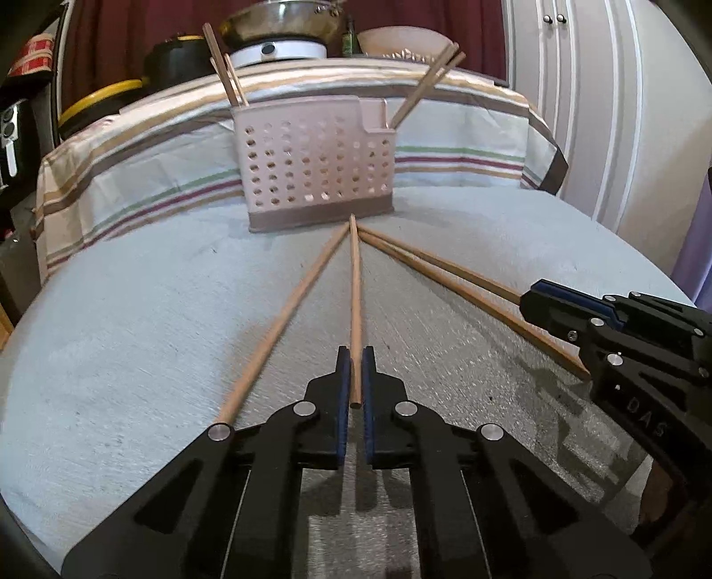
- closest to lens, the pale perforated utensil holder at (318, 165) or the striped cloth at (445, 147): the pale perforated utensil holder
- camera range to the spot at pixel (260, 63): 41.5 cm
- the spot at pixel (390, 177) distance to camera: 31.8 cm
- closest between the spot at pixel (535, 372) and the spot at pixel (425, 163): the spot at pixel (535, 372)
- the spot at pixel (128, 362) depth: 14.4 cm
